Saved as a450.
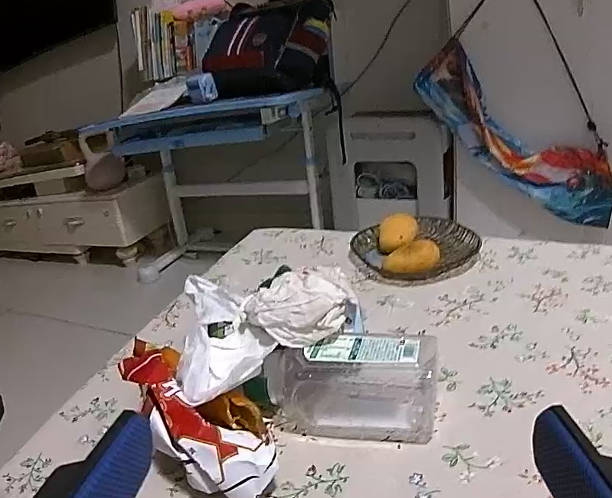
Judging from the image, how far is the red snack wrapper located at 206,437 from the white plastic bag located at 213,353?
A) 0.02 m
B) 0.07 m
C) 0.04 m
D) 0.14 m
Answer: B
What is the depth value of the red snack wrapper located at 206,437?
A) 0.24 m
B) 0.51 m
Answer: A
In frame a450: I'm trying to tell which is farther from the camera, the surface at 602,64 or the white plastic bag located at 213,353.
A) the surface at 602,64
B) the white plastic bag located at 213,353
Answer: A
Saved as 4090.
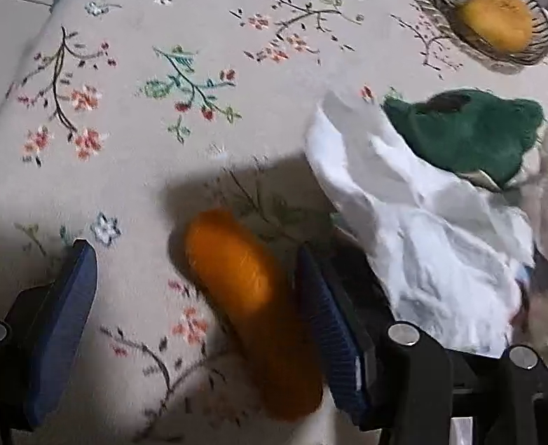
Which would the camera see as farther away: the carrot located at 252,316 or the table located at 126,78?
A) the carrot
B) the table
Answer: B
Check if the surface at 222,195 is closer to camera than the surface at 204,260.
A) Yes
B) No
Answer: B
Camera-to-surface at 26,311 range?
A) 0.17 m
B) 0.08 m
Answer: B
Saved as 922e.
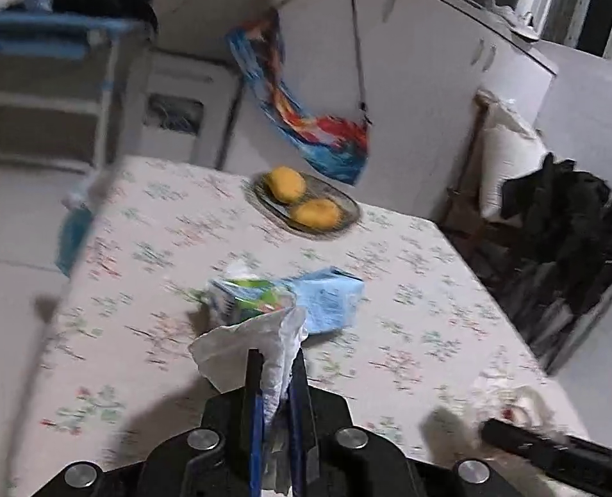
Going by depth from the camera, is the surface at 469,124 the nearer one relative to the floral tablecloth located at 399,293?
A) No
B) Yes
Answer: A
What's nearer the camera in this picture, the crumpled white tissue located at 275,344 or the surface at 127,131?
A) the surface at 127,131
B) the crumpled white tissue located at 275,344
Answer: B
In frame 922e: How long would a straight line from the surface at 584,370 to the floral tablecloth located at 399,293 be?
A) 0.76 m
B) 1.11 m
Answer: B
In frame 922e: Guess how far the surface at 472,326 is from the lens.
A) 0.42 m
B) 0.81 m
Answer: A
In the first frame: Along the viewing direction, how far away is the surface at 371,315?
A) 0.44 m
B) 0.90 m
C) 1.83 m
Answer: A
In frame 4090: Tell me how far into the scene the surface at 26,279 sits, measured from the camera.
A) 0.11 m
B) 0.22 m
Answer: A
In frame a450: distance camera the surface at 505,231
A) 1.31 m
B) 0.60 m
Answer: A
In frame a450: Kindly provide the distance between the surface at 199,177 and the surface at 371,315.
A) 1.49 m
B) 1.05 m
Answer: A
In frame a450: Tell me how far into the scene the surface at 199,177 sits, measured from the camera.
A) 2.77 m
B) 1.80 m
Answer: B
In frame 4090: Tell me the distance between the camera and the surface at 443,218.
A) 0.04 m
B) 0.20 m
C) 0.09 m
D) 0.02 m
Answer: C
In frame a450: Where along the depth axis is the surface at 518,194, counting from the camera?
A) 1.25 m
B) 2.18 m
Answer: A
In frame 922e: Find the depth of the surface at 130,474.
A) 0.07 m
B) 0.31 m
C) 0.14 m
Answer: A
